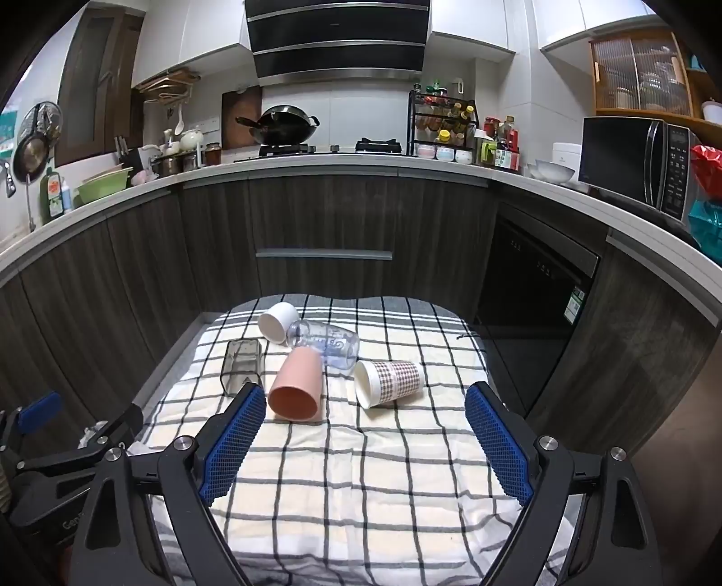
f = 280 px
I need to know which is nearer the camera, the white cup near (278, 321) or the spot at (543, 121). the white cup near (278, 321)
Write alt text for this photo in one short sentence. Several cups lie on their sides on a checked cloth in a kitchen, with two gripper jaws in the foreground.
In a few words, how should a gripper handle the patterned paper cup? Grip it lightly so it doesn't crush.
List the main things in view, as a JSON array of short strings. ["pink cup", "white cup", "patterned paper cup", "clear cup", "grey see-through square cup", "checked cloth", "wok", "stove", "range hood", "microwave", "bottles", "green basin", "cabinets"]
